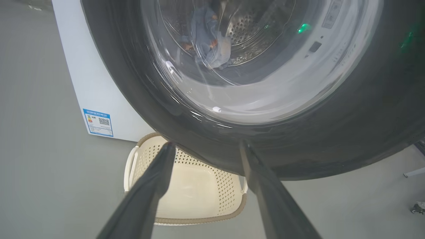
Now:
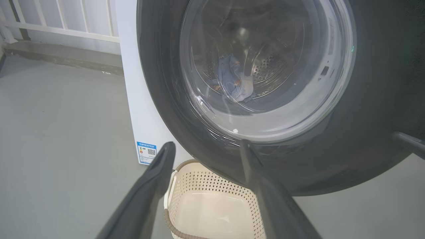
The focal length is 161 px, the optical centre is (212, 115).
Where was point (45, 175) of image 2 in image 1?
out of view
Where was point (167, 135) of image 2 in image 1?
[124, 103]
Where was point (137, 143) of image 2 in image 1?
[84, 110]
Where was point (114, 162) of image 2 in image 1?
[54, 133]
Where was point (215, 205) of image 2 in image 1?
[180, 177]
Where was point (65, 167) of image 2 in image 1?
out of view
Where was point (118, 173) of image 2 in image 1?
[61, 146]
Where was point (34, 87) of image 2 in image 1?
out of view
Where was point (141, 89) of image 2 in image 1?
[84, 41]
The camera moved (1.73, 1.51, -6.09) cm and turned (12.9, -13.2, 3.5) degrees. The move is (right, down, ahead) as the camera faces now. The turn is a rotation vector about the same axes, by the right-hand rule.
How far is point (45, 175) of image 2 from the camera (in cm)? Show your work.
Match in image 1: out of view, so can't triangulate
Depth by eye ≈ 49.7 cm
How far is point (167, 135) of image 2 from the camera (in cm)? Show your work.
Match in image 1: (124, 103)
Lens distortion: small
With the camera's turn undone = (124, 103) rotated by (-12.9, 13.2, -3.5) degrees = (167, 143)
Disparity in y = 143 - 135 = 8 px, too small to triangulate
Depth by eye ≈ 48.5 cm
